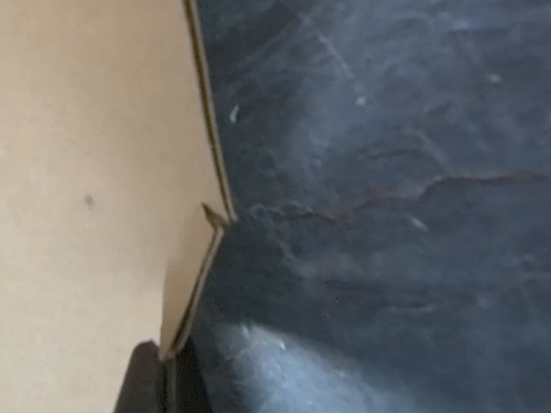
proximity winner the point at (332, 245) vs the point at (515, 17):
The point at (515, 17).
the point at (252, 292) vs the point at (419, 165) depth delta:
0.8 inches.
the point at (419, 165) → the point at (432, 331) length:
1.2 inches.
range offset the point at (336, 351) behind the point at (316, 34):
1.0 inches.
camera depth of the point at (432, 331):
4.0 inches.
Euclidean distance the point at (316, 34) to the point at (252, 292):
2.1 inches.
the point at (336, 351)–the point at (332, 245) distance:
0.9 inches.
